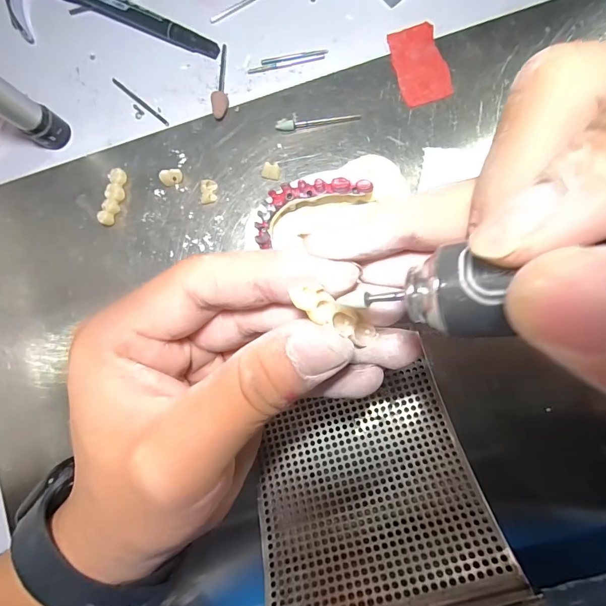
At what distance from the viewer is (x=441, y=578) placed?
0.471 feet

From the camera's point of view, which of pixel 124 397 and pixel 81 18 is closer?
pixel 124 397

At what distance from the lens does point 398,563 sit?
0.15 m

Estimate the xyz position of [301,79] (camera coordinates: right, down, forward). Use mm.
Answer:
(-1, -127, 216)

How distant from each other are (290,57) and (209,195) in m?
0.09

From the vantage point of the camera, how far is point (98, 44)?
0.23 metres

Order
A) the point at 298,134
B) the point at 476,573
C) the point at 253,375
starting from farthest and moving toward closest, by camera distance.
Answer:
the point at 298,134
the point at 476,573
the point at 253,375

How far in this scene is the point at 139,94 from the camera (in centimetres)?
22.4

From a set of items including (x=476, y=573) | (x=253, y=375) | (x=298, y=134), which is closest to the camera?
(x=253, y=375)

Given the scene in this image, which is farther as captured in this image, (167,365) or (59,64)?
(59,64)

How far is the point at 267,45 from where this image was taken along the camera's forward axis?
0.22 meters

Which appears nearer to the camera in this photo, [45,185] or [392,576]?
[392,576]

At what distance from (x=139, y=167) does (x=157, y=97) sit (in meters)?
0.04

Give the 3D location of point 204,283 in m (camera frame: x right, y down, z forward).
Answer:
(-0.028, -0.006, 0.109)

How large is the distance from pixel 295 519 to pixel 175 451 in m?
0.10

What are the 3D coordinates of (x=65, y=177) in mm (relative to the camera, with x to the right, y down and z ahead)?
(-140, -74, 224)

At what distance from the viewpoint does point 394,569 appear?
15.0 centimetres

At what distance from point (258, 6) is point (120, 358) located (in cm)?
21.8

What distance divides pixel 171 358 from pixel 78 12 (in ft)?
0.78

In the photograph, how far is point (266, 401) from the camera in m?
0.11

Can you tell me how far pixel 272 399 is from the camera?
10.9 centimetres

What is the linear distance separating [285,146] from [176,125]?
0.218ft

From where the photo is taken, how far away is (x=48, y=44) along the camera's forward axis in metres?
0.23
